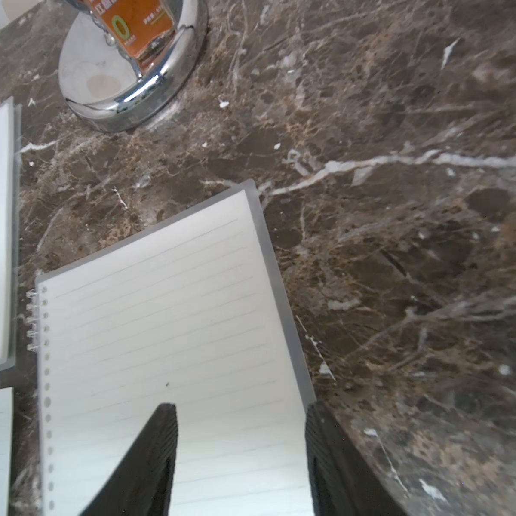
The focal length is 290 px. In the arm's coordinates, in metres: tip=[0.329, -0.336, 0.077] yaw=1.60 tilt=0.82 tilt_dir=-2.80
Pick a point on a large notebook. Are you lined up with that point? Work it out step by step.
Large notebook: pixel (166, 321)
Where the gripper would land if it went straight down: (277, 396)
Gap right in the image ≈ -0.071 m
Gap up in the image ≈ 0.038 m
Image right, in the arm's axes = (cos(yaw), sin(yaw)) = (cos(1.60), sin(1.60)) = (-0.029, 1.000)
Image up, in the arm's axes = (-sin(yaw), cos(yaw)) = (-1.000, -0.029)
Move = gap right × image right + gap up × image up = -0.071 × (-0.029, 1.000) + 0.038 × (-1.000, -0.029) = (-0.036, -0.072) m
Goal = tip + move = (0.329, -0.336) + (-0.036, -0.072) = (0.293, -0.408) m
Length of the move = √((-0.036)² + (-0.072)²) = 0.080 m
Lined up (within 0.02 m)? 0.080 ≥ 0.02, so no
